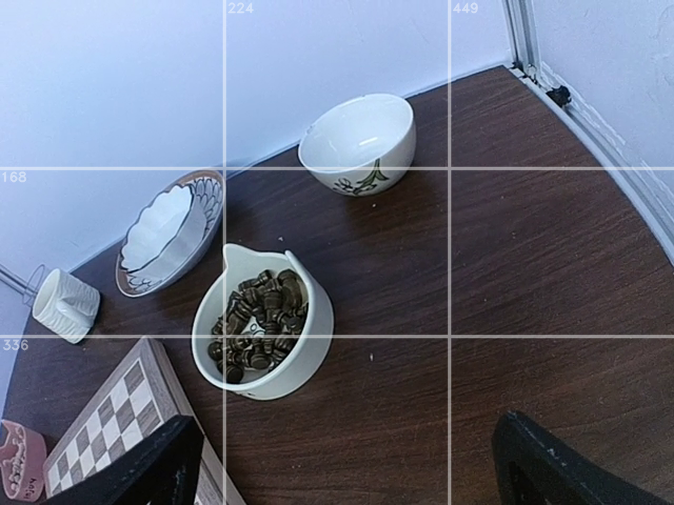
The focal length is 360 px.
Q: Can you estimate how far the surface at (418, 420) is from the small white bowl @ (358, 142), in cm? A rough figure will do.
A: Roughly 27 centimeters.
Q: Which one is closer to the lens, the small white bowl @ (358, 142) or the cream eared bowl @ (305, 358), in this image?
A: The cream eared bowl.
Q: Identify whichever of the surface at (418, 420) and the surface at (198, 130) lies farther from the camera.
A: The surface at (198, 130).
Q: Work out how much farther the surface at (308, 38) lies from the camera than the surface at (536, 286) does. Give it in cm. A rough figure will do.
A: Roughly 15 centimeters.
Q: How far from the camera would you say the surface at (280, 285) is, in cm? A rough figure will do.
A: Roughly 31 centimeters.
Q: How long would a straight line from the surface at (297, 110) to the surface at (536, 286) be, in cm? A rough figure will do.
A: Roughly 38 centimeters.
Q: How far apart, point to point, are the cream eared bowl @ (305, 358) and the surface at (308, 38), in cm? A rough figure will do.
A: Roughly 37 centimeters.
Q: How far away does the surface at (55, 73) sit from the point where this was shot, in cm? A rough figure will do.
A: Roughly 35 centimeters.
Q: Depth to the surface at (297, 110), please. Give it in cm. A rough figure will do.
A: Roughly 47 centimeters.
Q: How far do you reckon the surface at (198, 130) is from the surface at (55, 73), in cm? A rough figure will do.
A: Roughly 25 centimeters.
